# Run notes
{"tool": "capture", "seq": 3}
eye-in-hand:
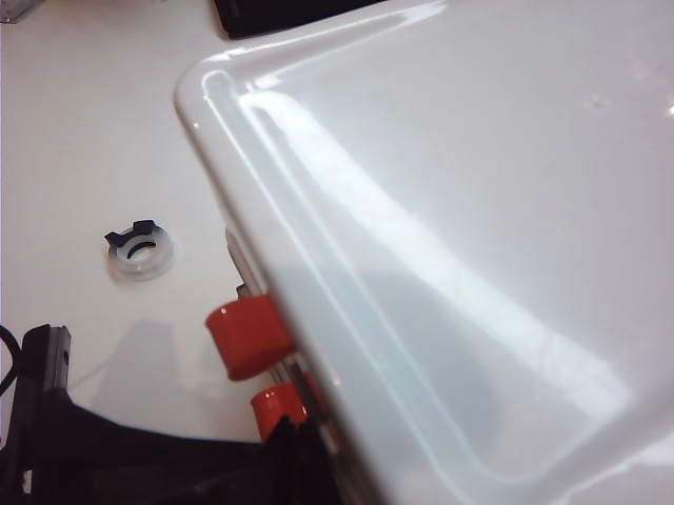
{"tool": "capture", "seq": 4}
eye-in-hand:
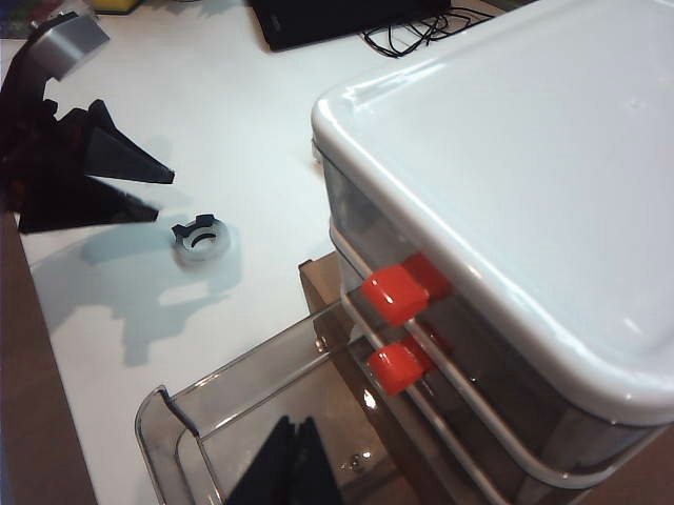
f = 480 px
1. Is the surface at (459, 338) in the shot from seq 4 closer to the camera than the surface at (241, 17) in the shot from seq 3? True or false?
True
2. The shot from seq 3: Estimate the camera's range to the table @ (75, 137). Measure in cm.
Approx. 50.9 centimetres
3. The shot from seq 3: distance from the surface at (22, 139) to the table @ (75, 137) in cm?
Approx. 5.9 centimetres
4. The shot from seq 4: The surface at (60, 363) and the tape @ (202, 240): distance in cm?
Approx. 15.4 centimetres
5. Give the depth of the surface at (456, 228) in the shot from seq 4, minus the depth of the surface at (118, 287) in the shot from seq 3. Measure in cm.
-26.4 centimetres
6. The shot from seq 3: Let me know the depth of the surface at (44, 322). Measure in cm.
Approx. 36.7 centimetres
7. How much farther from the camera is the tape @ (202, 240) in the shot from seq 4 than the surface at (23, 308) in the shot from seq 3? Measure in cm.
8.1 centimetres
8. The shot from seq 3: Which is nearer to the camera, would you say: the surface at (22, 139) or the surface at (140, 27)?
The surface at (22, 139)
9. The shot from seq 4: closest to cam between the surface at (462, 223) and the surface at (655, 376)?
The surface at (655, 376)
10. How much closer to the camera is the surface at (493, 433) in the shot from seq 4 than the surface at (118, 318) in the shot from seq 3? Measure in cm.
22.3 centimetres
